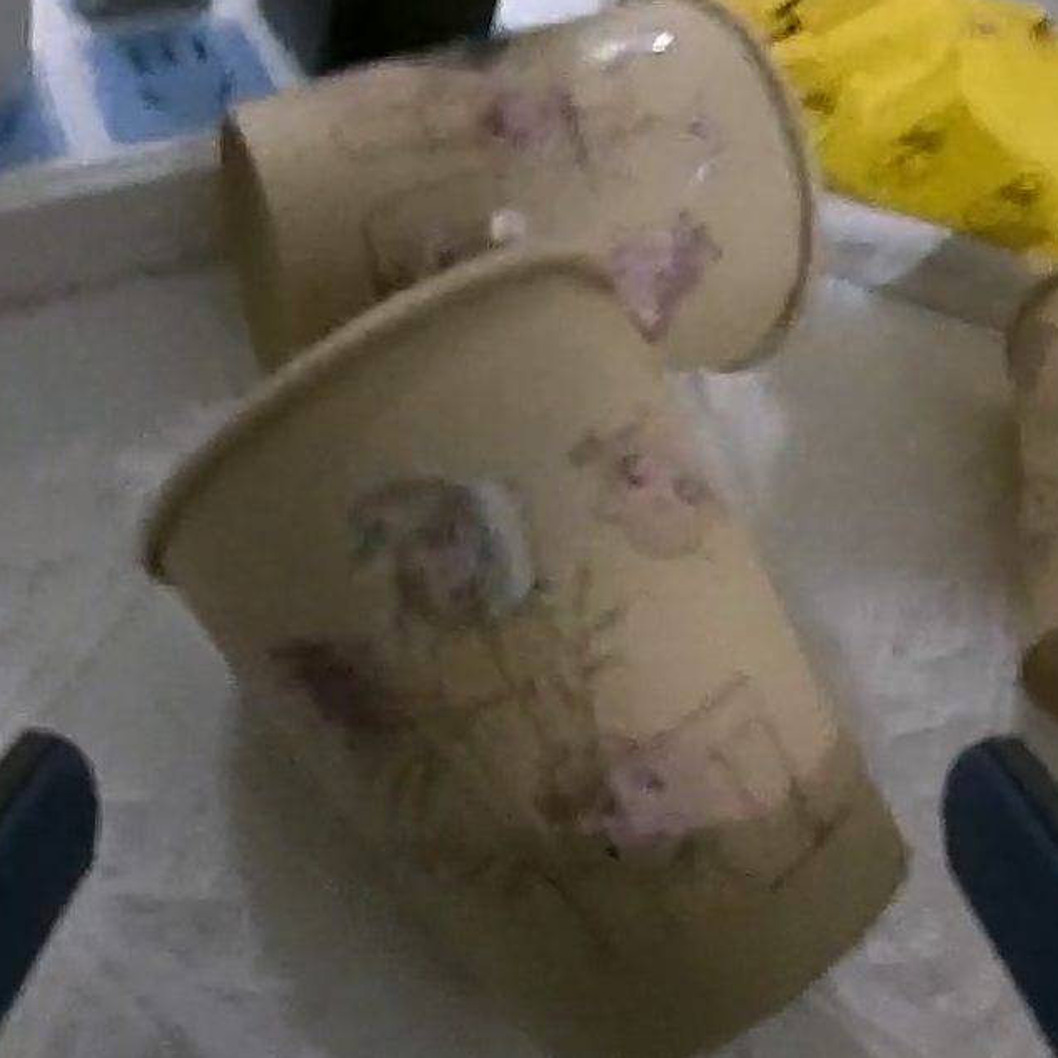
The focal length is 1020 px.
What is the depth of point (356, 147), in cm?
13.8
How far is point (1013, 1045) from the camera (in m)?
0.143
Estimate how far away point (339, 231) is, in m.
0.136
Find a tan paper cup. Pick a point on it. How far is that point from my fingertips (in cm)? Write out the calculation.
Where the fingertips would meet: pixel (508, 726), depth ≈ 13.1 cm
Tan paper cup: pixel (468, 546), depth ≈ 9.8 cm
Ahead = object depth - fingertip depth = 9.8 - 13.1 = -3.3 cm
Right of the fingertips ≈ -0.4 cm
Down from the fingertips ≈ -2.6 cm
Total distance = sqrt(ahead^2 + right^2 + down^2) = sqrt((-3.3)^2 + (-0.4)^2 + (-2.6)^2) = 4.2 cm
